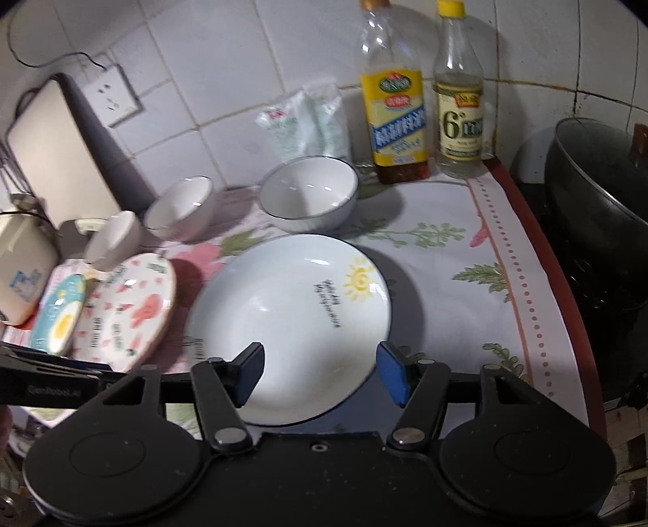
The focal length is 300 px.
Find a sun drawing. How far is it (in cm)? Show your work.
Pixel: (359, 286)
Edges: (356, 300), (361, 258)
Size in the image = √((361 − 356)² + (300 − 258)²) = 42 px
Physical size ≈ 3.9 cm
Depth = focal length × physical size ÷ size in the image = 300 × 3.9 ÷ 42 = 27.9 cm
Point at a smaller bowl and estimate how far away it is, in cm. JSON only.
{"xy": [307, 194], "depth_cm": 38.0}
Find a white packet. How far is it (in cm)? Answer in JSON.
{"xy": [325, 95], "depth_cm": 33.2}
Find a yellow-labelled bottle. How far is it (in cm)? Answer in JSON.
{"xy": [388, 65], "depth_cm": 26.8}
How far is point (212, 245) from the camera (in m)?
0.407
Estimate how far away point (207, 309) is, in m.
0.302
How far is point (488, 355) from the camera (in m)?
0.228
